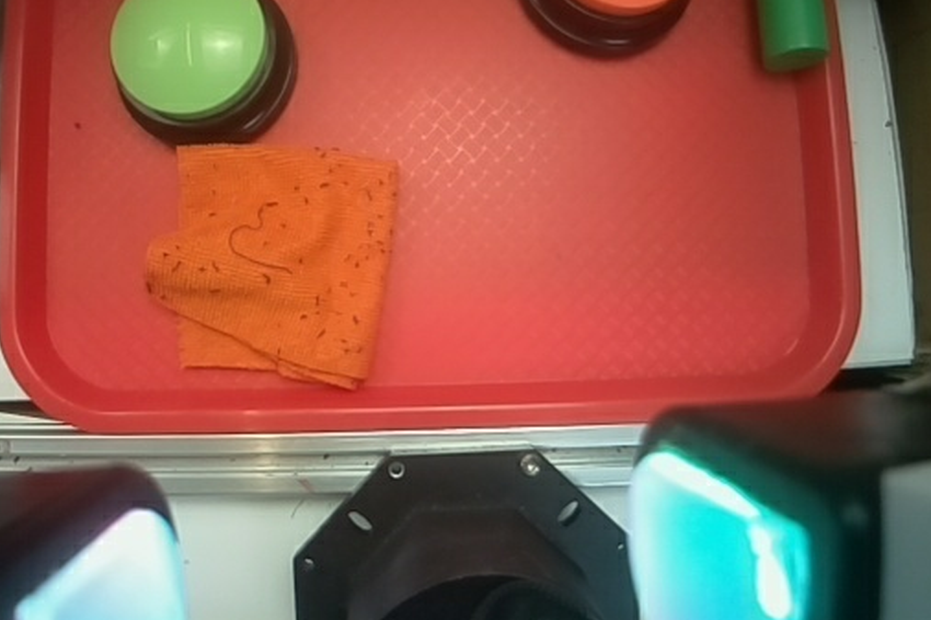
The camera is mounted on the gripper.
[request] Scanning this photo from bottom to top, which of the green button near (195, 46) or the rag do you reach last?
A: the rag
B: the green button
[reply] B
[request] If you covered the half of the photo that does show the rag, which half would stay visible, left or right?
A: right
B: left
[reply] A
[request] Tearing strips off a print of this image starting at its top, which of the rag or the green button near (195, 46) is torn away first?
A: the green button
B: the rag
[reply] A
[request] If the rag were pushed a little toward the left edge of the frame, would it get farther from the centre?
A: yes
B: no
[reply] A
